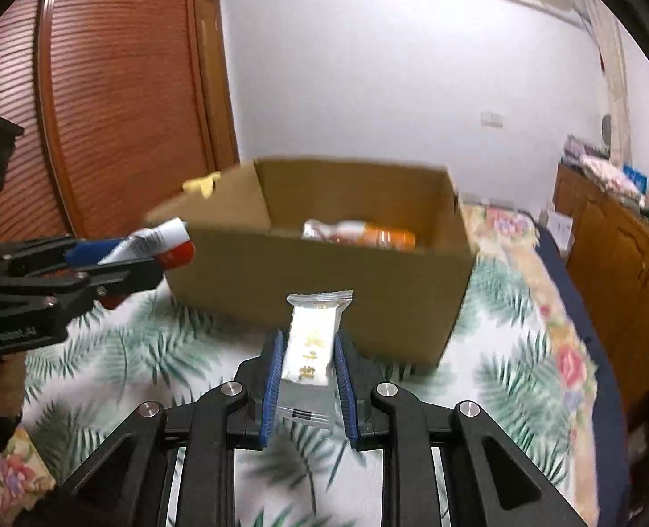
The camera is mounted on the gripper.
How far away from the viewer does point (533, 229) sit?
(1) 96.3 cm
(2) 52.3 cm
(1)
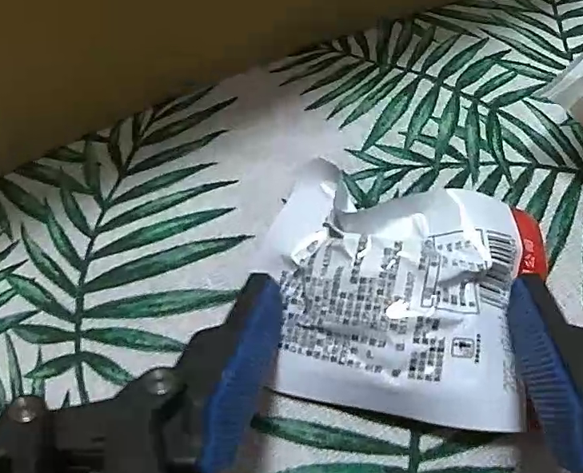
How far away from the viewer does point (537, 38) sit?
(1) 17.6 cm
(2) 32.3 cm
(1)
